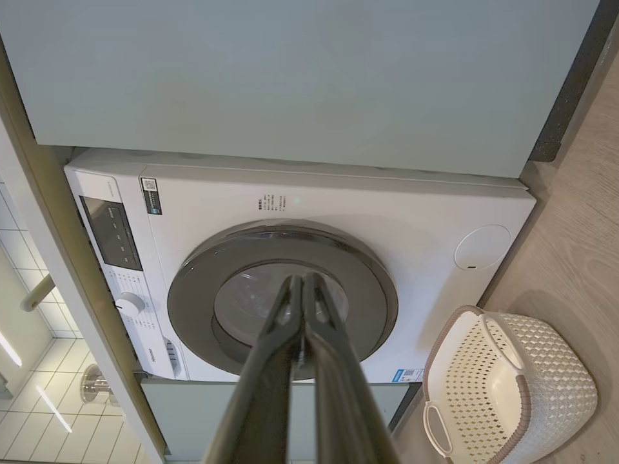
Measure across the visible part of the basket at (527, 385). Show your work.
Real span ≈ 32.0 cm
Edges: (423, 385), (594, 385)
Apparent span = 594 - 423 = 171 px
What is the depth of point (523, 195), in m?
0.568
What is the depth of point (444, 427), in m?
0.626
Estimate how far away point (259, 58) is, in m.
0.425
